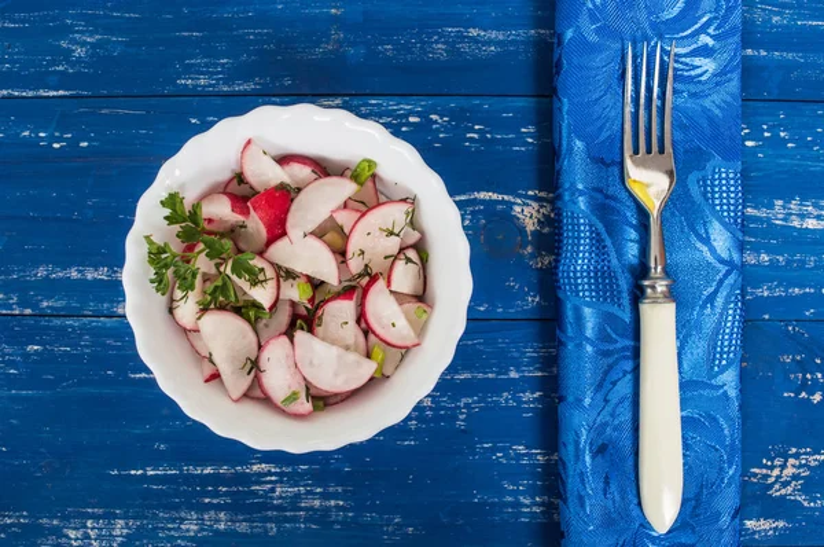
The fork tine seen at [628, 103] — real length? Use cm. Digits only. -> 4.8
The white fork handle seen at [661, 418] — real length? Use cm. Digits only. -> 9.6
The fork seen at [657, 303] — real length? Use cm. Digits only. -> 20.6
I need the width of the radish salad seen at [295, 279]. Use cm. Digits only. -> 11.8
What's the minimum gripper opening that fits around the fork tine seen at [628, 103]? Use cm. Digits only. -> 0.3
